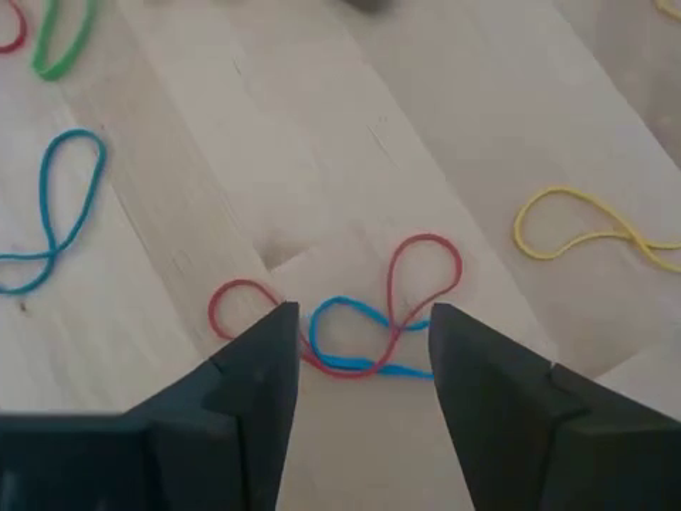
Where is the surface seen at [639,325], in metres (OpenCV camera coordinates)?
(0.130, 0.031, 0.206)

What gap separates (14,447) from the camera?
0.033m

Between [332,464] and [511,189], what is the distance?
0.147m

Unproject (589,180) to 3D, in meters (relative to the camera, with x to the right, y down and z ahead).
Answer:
(0.115, -0.034, 0.217)

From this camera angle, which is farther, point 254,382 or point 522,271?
point 522,271

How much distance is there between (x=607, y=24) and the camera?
0.229 m

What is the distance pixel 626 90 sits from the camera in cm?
22.3

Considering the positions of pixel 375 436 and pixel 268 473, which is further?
pixel 375 436

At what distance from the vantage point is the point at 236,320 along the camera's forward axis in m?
0.208

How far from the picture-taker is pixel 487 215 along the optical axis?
0.215 m

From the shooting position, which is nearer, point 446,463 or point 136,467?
point 136,467

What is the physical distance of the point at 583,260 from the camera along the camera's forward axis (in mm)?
211

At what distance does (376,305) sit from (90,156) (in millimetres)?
157

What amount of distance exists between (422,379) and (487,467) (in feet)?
0.412

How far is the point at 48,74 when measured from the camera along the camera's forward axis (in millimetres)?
227

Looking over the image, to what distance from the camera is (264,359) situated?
0.074m

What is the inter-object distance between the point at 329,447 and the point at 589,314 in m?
0.128
